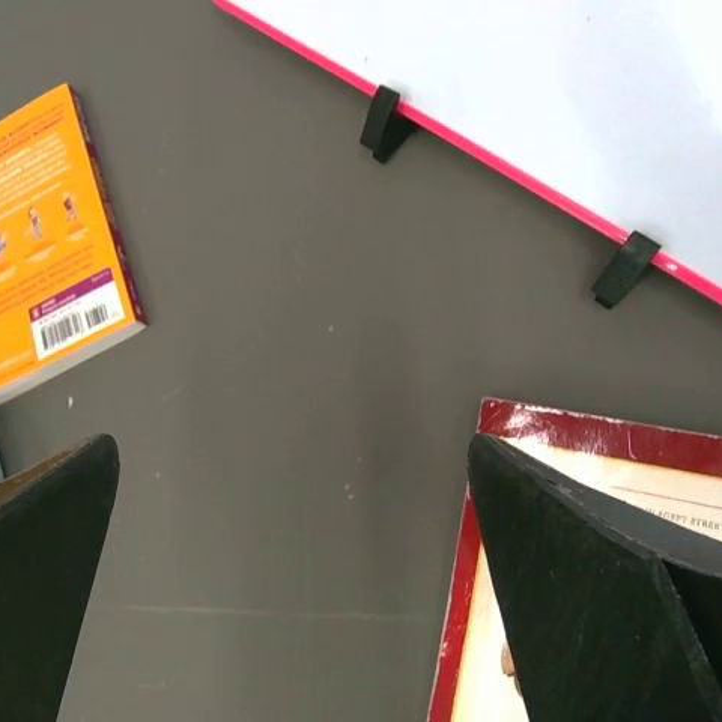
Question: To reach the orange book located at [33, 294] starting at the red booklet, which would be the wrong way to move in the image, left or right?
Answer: right

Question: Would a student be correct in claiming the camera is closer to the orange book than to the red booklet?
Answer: no

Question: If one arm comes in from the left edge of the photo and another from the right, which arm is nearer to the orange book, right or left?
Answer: left

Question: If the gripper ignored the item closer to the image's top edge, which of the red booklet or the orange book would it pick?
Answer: the red booklet

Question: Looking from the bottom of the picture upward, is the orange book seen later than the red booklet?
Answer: yes

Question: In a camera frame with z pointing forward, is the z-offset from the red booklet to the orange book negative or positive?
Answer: positive

